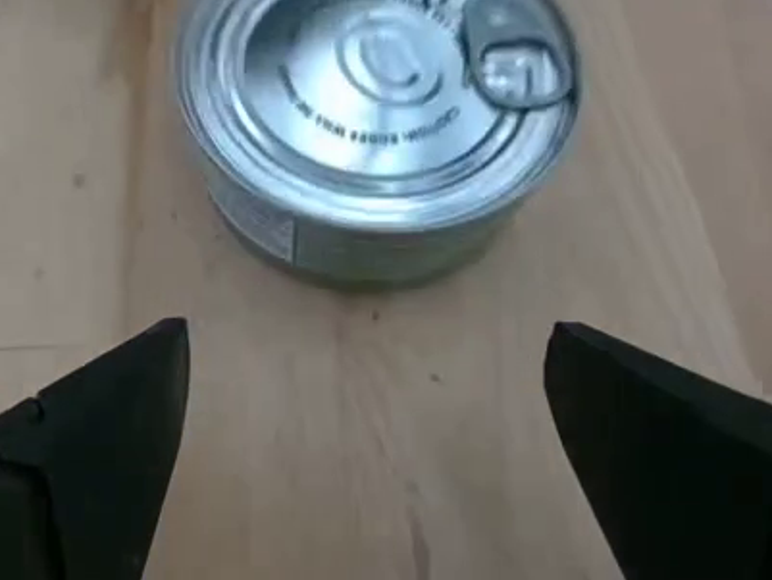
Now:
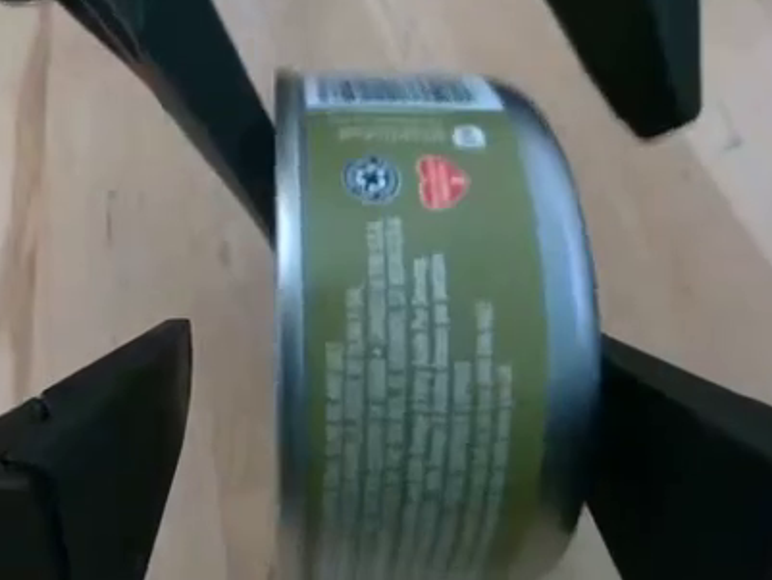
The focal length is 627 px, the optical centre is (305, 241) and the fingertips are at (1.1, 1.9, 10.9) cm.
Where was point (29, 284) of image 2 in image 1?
[145, 34]
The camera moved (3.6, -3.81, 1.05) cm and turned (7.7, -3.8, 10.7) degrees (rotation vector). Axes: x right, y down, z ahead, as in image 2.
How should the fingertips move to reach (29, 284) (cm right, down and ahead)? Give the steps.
Match in image 1: (145, 34)
Lens distortion: small
With the camera's turn undone = (145, 34) rotated by (-7.7, 3.8, -10.7) degrees = (166, 154)
Disparity in x = 166 − 29 = 137 px
Pixels from centre = 166 − 305 = -139 px
Depth = (focal length × move right − pixels from centre × move ahead) / disparity = (627 × 3.6 − (-139) × 1.05) / 137 = (2257.2 − (-145.95)) / 137 = 2403.15 / 137 = 17.5 cm
Right of the camera = (x − centre x) × depth / focal length = (29 − 305) × 17.5 / 627 = -7.7 cm
Down from the camera = (y − centre y) × depth / focal length = (284 − 241) × 17.5 / 627 = 1.2 cm
Offset = (right, down, depth) − fingertips = (-7.7, 1.2, 17.5) − (1.1, 1.9, 10.9) = (-8.8, -0.7, 6.6) cm
Between the fingers? no
